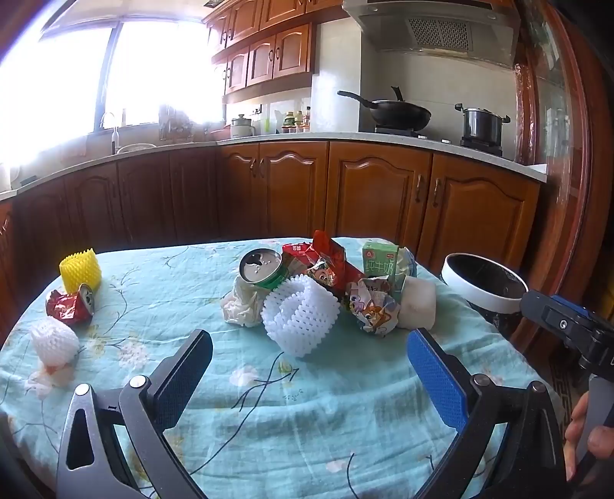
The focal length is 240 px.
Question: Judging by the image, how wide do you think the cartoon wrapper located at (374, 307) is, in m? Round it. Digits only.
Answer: 0.05

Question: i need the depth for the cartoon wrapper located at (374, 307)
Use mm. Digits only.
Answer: 291

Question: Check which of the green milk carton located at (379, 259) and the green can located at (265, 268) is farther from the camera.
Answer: green milk carton

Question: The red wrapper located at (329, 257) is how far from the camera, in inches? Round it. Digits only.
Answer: 12

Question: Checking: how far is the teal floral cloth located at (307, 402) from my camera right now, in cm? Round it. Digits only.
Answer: 22

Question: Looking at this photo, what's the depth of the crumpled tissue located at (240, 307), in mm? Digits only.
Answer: 305

